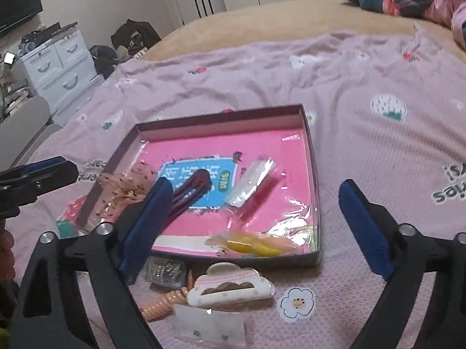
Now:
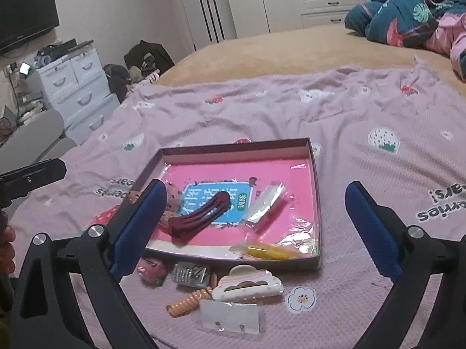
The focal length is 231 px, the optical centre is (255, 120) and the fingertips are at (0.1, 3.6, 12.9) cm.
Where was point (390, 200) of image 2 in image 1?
[399, 178]
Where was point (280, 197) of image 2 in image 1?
[268, 175]
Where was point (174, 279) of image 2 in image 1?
[146, 277]
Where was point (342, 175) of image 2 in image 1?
[343, 148]
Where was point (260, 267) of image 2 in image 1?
[245, 265]
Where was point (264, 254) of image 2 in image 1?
[248, 249]
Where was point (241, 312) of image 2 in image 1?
[223, 321]
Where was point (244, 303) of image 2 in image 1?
[225, 310]
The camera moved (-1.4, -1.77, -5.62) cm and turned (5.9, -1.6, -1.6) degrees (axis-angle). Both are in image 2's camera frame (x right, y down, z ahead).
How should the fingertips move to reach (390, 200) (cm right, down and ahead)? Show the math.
Same point in image 1: (399, 178)
Lens distortion: significant, but it mostly cancels in the depth
Without the rotation = (399, 178) rotated by (-5.9, 1.6, 1.6) degrees = (411, 210)
Parallax in x = 411 - 390 = 21 px
Pixels from centre = 411 - 255 = 156 px
Depth = (focal length * move right - pixels from centre * move ahead) / parallax = (231 * (-1.4) - 156 * (-5.62)) / 21 = (-323.4 - (-876.72)) / 21 = 553.32 / 21 = 26.3 cm
Right of the camera ~ 18.3 cm
Down from the camera ~ 10.9 cm
From the fingertips = (right, down, depth) - fingertips = (18.3, 10.9, 26.3) - (0.1, 3.6, 12.9) = (18.2, 7.3, 13.4) cm
Would the fingertips close on that exact spot? no
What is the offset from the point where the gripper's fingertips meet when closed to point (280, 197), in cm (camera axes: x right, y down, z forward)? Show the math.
Same point in image 1: (268, 175)
Lens distortion: small
Without the rotation = (268, 175) rotated by (-5.9, 1.6, 1.6) degrees = (273, 201)
Parallax in x = 273 - 280 = -7 px, too small to triangulate
Depth by eye ~ 30.9 cm
Right of the camera ~ 3.4 cm
Down from the camera ~ 10.7 cm
From the fingertips = (right, down, depth) - fingertips = (3.4, 10.7, 30.9) - (0.1, 3.6, 12.9) = (3.3, 7.1, 18.0) cm
Would the fingertips close on that exact spot? no
